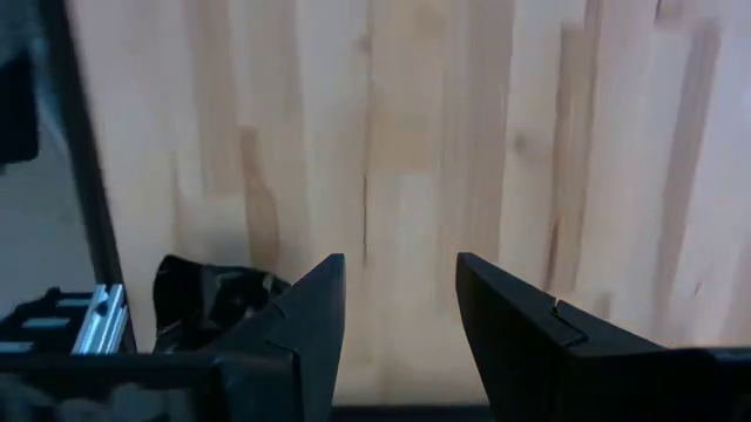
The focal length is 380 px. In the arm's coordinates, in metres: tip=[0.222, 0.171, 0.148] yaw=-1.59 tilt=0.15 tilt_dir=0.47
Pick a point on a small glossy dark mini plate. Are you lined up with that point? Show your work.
Small glossy dark mini plate: at (211, 298)
Spot straight below the gripper: (404, 183)
Error right in the image ≈ -0.131 m
Error up in the image ≈ -0.078 m
Image right, in the arm's axes = (cos(yaw), sin(yaw)) = (cos(-1.59), sin(-1.59)) = (-0.019, -1.000)
Image up, in the arm's axes = (-sin(yaw), cos(yaw)) = (1.000, -0.019)
Move = error right * image right + error up * image up = -0.131 * (-0.019, -1.000) + (-0.078) * (1.000, -0.019) = (-0.076, 0.132) m
Target = tip + move = (0.222, 0.171) + (-0.076, 0.132) = (0.146, 0.303) m
Length of the move = sqrt((-0.076)^2 + 0.132^2) = 0.152 m
Lined up (within 0.02 m)? 0.152 >= 0.02, so no
